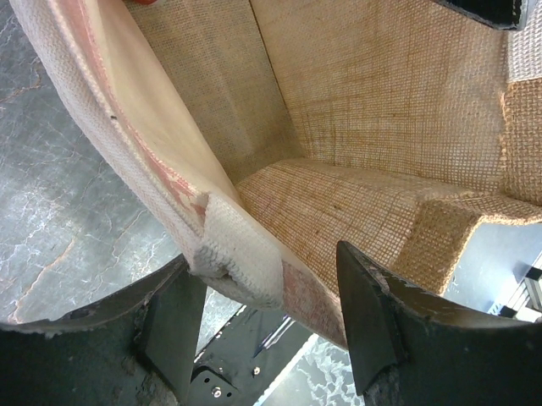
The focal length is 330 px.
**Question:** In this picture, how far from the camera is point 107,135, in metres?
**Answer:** Around 0.092 metres

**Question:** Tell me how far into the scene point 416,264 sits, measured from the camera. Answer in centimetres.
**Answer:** Around 13.8 centimetres

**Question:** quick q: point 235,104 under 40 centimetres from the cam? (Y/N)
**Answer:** Y

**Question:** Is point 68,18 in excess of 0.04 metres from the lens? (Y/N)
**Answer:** Y

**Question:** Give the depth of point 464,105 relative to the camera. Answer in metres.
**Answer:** Around 0.188 metres

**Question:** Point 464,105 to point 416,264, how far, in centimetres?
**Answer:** Around 10.8 centimetres

